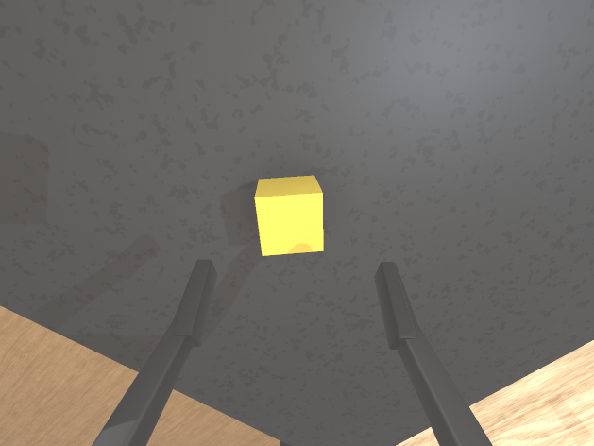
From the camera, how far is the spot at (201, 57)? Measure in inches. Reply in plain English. Approximately 6.2 in.
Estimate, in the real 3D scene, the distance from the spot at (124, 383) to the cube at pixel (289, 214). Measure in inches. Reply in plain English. roughly 65.7 in
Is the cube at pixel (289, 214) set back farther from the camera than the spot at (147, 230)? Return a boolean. false
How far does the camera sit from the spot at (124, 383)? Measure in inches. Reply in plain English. The camera is 52.1 in from the spot at (124, 383).
